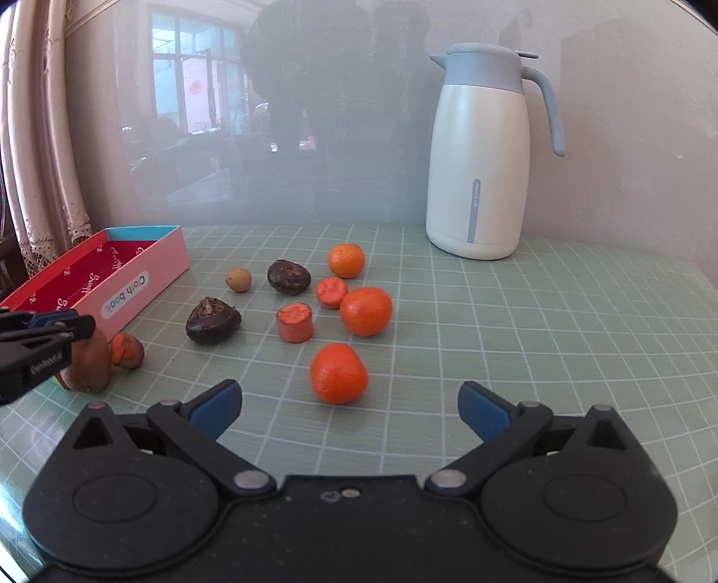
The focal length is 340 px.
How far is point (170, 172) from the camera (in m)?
0.545
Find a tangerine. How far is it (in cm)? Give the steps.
Position in the image: (337, 371)
Endpoints: (323, 347), (350, 401)
Span in pixels = √((350 - 323)² + (401 - 347)²) = 60 px
Actual span ≈ 4.0 cm
Depth = focal length · actual span / span in pixels = 340 · 4.0 / 60 = 22.7 cm
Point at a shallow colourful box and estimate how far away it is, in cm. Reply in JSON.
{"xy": [123, 280], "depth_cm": 29.4}
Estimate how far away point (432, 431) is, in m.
0.204
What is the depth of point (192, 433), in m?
0.069
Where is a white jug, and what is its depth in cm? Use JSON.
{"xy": [482, 140], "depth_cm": 32.7}
